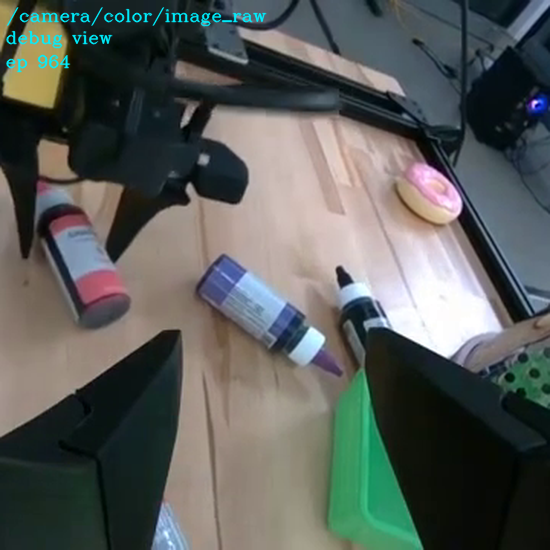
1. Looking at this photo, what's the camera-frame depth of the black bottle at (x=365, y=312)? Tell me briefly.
About 39.0 centimetres from the camera.
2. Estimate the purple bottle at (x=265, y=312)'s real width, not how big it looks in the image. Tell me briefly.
Best guess: 3.3 centimetres.
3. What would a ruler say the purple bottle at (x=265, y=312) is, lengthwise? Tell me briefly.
12.1 centimetres.
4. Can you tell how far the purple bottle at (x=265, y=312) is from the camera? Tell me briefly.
Estimated at 34.6 centimetres.
